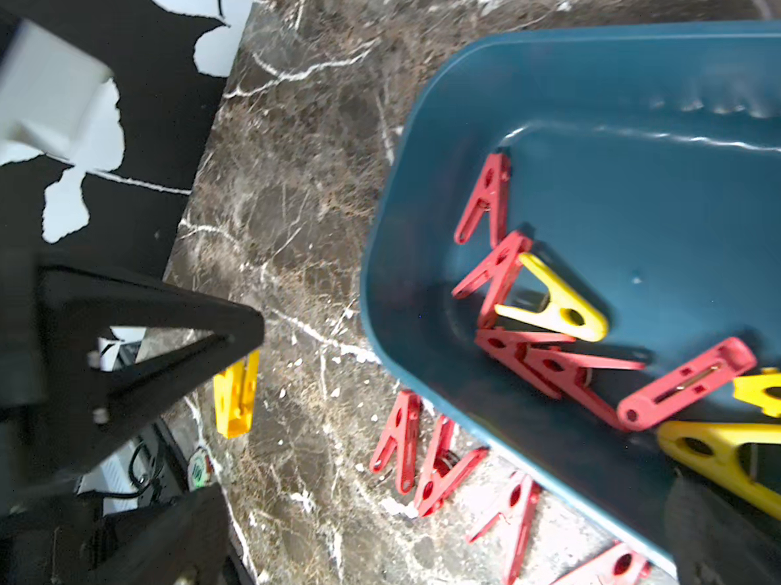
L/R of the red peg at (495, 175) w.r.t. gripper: Right
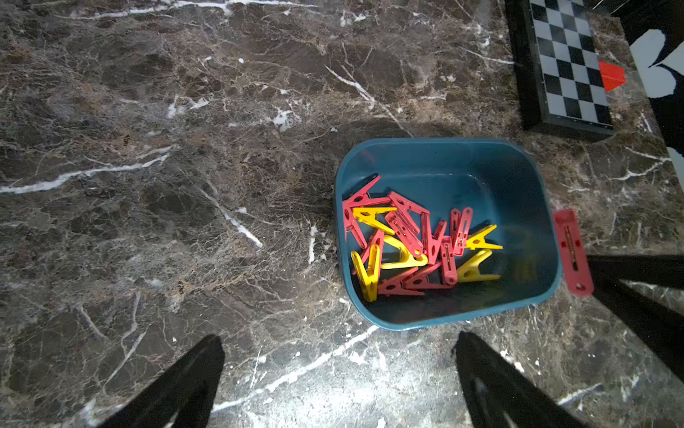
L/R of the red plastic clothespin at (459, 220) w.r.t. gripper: Right
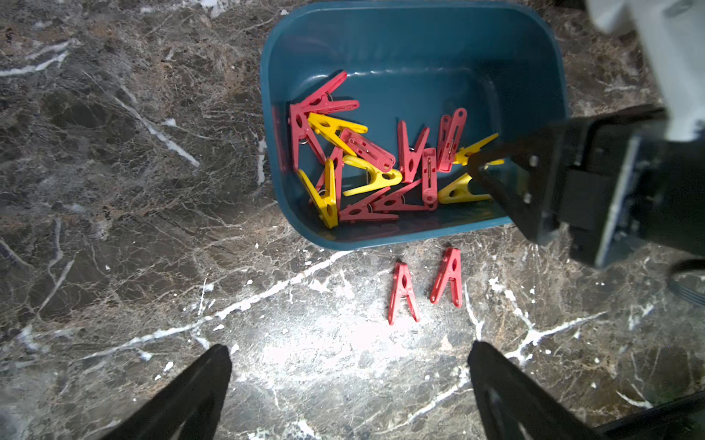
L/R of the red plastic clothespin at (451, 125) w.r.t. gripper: Right
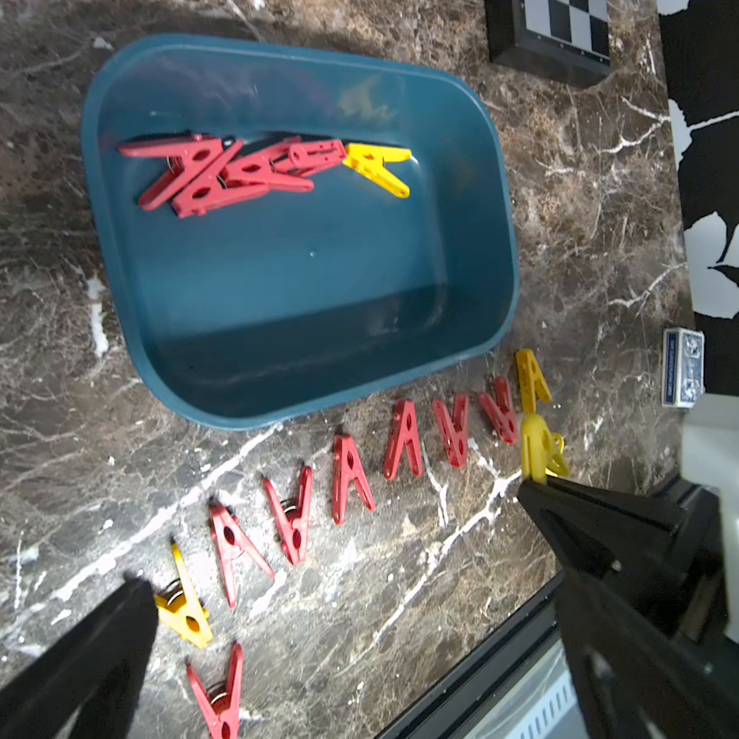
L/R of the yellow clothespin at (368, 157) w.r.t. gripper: Right
